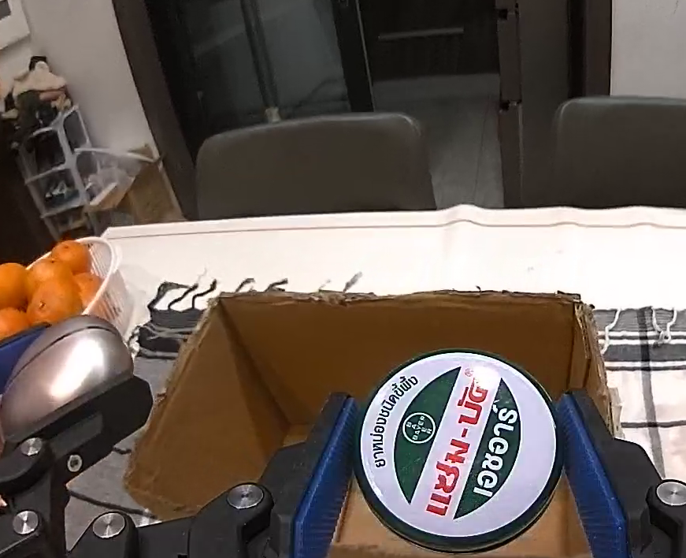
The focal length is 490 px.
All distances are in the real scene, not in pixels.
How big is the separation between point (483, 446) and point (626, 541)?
0.136ft

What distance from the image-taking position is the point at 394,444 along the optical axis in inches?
4.08

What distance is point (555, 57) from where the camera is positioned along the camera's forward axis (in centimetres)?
132.8

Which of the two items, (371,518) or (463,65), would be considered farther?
(463,65)

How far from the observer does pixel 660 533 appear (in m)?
0.059

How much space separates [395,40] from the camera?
3.062 metres

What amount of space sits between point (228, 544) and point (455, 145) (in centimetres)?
243.5

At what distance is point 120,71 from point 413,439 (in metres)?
1.867

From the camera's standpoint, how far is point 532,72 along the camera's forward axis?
4.581 feet

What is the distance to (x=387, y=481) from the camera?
99 mm

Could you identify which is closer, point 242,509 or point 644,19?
point 242,509

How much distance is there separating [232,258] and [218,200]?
14.2cm

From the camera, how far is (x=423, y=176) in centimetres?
61.0

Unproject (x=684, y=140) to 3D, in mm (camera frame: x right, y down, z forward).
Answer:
(445, -191, 512)

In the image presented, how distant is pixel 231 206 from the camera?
73.5 cm

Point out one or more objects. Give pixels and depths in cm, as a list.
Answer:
- round tin (457,463): 9.7 cm

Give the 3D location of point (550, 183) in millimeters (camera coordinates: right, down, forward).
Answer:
(272, -129, 595)
